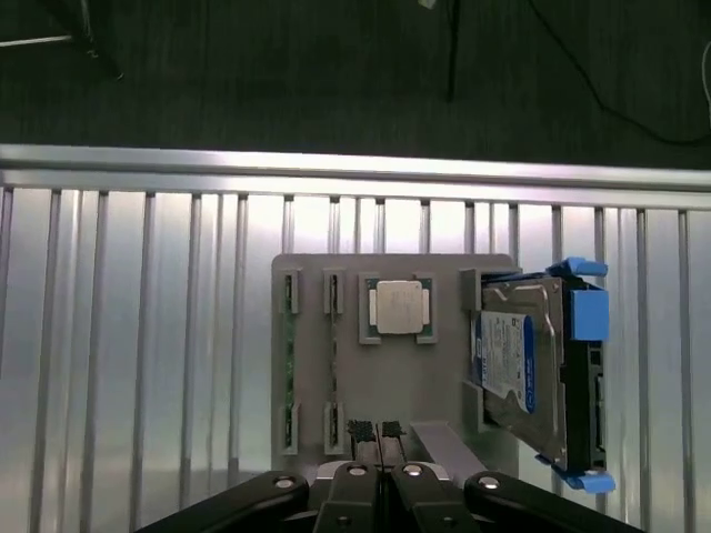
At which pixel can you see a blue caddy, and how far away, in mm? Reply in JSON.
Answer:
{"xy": [522, 360], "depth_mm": 269}

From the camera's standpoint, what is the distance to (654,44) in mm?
1363

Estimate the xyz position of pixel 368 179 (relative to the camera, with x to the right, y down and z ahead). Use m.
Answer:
(0.012, -0.082, 0.389)

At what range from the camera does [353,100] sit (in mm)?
1271

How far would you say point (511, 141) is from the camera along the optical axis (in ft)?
4.23

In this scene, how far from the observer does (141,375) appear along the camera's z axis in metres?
0.37

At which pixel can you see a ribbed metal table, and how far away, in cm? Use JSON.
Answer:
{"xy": [146, 334], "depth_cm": 36.9}

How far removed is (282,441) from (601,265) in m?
0.26

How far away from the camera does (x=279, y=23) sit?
4.206 feet

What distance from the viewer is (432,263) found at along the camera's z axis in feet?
1.24

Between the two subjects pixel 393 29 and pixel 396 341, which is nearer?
pixel 396 341

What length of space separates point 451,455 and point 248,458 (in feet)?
0.57

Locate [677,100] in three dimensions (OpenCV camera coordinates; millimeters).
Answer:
(1005, -534, 1347)

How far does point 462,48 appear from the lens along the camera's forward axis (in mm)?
1311

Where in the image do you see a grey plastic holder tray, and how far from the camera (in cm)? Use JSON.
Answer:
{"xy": [372, 383], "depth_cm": 36.5}

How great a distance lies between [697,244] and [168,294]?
479 mm

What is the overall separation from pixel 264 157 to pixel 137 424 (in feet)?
0.83

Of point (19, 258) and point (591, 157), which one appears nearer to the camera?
point (19, 258)

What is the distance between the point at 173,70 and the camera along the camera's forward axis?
4.093 feet
